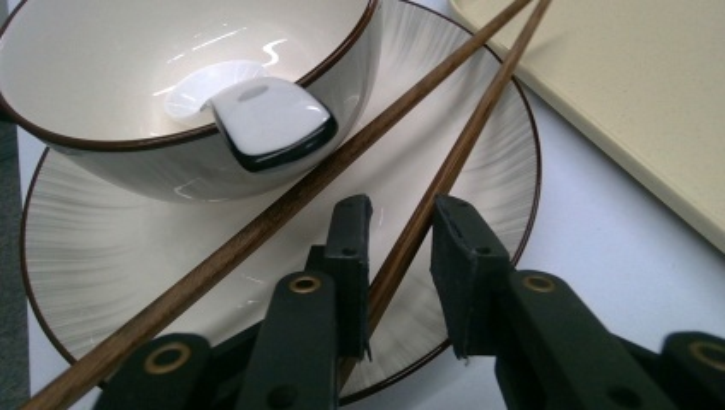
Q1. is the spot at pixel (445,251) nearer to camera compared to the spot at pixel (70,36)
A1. Yes

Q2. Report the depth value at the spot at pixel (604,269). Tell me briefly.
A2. 0.131 meters.

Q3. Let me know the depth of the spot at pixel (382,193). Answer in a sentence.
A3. Its depth is about 0.148 meters.

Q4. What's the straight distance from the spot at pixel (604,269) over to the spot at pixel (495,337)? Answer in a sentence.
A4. The distance is about 0.085 meters.

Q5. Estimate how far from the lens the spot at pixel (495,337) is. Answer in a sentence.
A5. It's 0.071 meters away.

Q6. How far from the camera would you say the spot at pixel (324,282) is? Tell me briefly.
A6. Looks like 0.067 meters.

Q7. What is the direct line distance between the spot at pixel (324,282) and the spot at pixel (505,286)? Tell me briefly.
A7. ~0.034 meters

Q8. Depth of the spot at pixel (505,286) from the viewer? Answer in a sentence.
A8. The camera is 0.069 meters from the spot at pixel (505,286).

